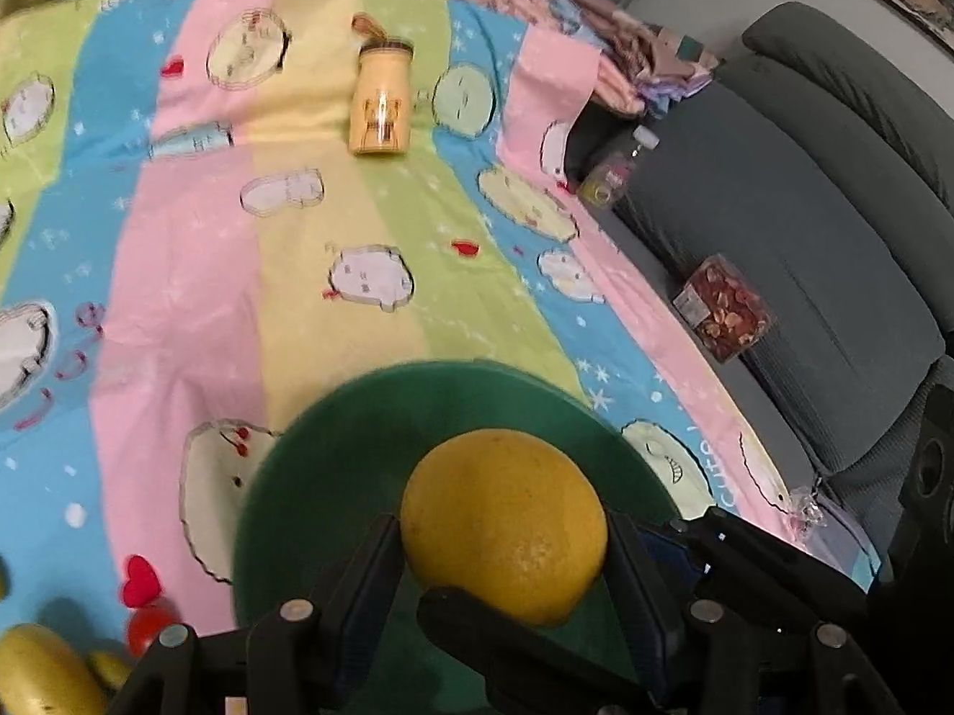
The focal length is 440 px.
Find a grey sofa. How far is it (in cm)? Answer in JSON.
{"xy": [831, 246], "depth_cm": 51.5}
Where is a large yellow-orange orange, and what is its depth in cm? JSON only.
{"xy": [507, 527], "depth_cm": 9.5}
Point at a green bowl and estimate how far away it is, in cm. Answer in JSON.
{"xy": [305, 462], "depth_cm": 16.2}
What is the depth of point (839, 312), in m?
0.509
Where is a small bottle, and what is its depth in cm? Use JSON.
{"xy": [615, 174], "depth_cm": 59.8}
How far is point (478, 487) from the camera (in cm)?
10.0
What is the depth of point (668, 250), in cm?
63.0
